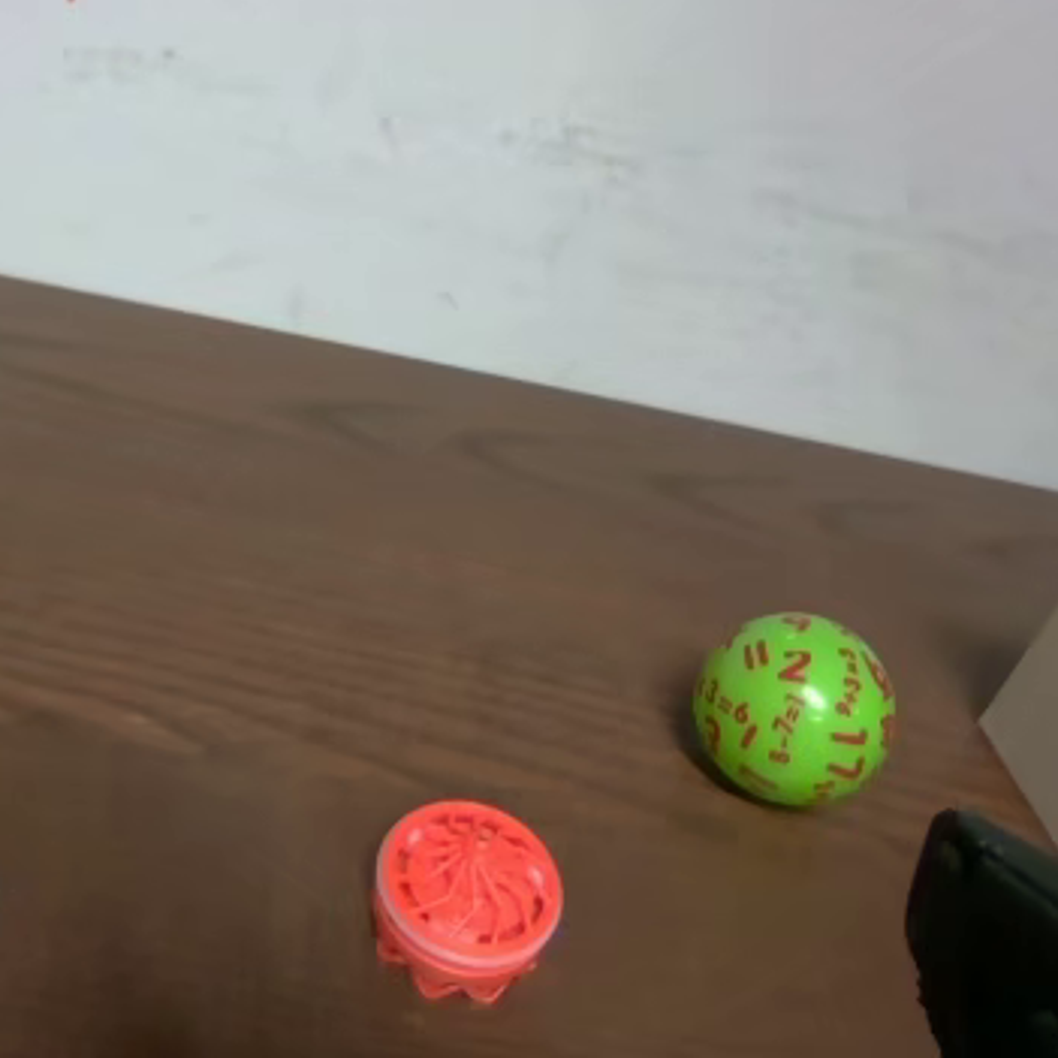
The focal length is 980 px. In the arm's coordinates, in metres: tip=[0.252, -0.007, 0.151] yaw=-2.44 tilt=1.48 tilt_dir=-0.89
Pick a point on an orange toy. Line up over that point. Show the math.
Orange toy: pixel (468, 896)
Spot straight below the gripper: below the picture
Gap right in the picture ~ 0.041 m
Gap up in the picture ~ 0.106 m
Picture right, in the arm's axes = (cos(yaw), sin(yaw)) = (cos(-2.44), sin(-2.44)) = (-0.764, -0.645)
Picture up, in the arm's axes = (-sin(yaw), cos(yaw)) = (0.645, -0.764)
Move = gap right * picture right + gap up * picture up = 0.041 * (-0.764, -0.645) + 0.106 * (0.645, -0.764) = (0.037, -0.107) m
Target = tip + move = (0.252, -0.007) + (0.037, -0.107) = (0.289, -0.114) m
Length of the move = sqrt(0.037**2 + (-0.107)**2) = 0.113 m
Lined up already (within 0.02 m)? 0.113 >= 0.02, so no
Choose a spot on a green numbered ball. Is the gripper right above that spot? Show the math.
Green numbered ball: pixel (797, 691)
Spot straight below the gripper: below the picture
Gap right in the picture ~ 0.146 m
Gap up in the picture ~ 0.177 m
Picture right, in the arm's axes = (cos(yaw), sin(yaw)) = (cos(-2.44), sin(-2.44)) = (-0.764, -0.645)
Picture up, in the arm's axes = (-sin(yaw), cos(yaw)) = (0.645, -0.764)
Move = gap right * picture right + gap up * picture up = 0.146 * (-0.764, -0.645) + 0.177 * (0.645, -0.764) = (0.003, -0.229) m
Target = tip + move = (0.252, -0.007) + (0.003, -0.229) = (0.255, -0.236) m
Length of the move = sqrt(0.003**2 + (-0.229)**2) = 0.229 m
Lined up (within 0.02 m)? 0.229 >= 0.02, so no
